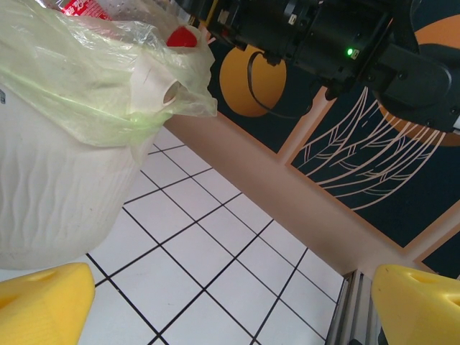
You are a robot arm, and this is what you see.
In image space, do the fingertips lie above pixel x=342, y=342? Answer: yes
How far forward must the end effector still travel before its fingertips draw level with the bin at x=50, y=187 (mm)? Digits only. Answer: 163
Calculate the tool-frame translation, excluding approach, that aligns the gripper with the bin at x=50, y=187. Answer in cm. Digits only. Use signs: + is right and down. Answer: (-17.0, 5.7)
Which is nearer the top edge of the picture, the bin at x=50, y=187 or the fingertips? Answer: the bin at x=50, y=187
